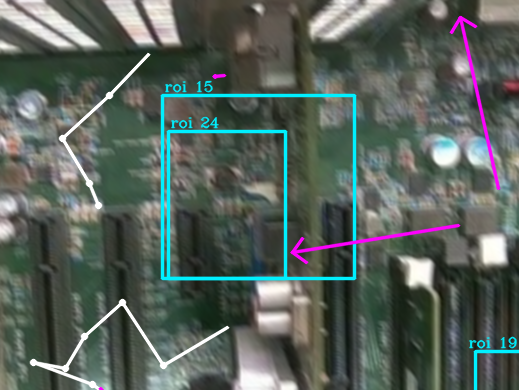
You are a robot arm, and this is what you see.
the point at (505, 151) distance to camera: 0.203 m
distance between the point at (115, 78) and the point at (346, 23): 0.070 m
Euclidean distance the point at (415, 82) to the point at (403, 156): 0.021 m
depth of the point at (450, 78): 0.198 m
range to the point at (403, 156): 0.201 m
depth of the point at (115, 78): 0.193 m
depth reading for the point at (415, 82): 0.200 m
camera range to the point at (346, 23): 0.158 m
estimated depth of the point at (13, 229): 0.186 m
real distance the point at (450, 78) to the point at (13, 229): 0.128 m
